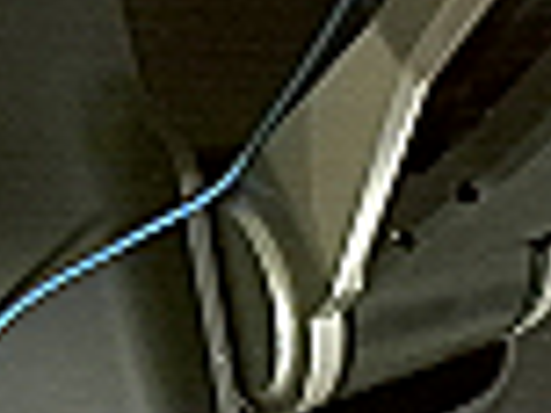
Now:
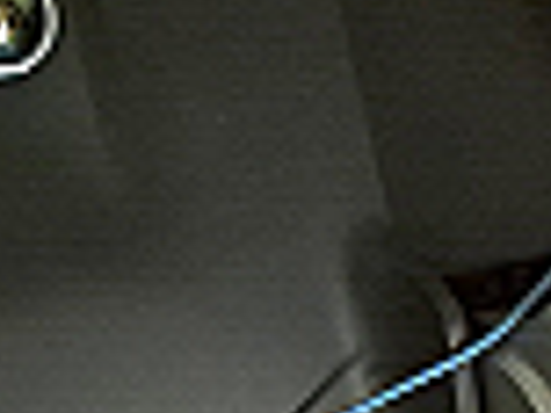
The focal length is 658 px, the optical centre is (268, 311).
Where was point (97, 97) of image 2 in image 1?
out of view
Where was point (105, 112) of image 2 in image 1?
out of view
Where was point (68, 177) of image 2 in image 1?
out of view
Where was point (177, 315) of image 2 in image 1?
out of view
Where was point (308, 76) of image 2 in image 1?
out of view
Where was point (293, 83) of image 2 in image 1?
out of view
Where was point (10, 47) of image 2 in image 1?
out of view
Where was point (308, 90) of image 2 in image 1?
out of view
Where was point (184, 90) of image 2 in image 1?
out of view
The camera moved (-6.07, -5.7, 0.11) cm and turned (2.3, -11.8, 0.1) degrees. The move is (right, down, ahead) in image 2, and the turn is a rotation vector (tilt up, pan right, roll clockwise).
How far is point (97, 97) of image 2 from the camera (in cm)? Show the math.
Same point in image 1: out of view, so can't triangulate
Depth by eye ≈ 31.9 cm
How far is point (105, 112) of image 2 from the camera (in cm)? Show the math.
Same point in image 1: out of view, so can't triangulate
Depth by eye ≈ 31.9 cm
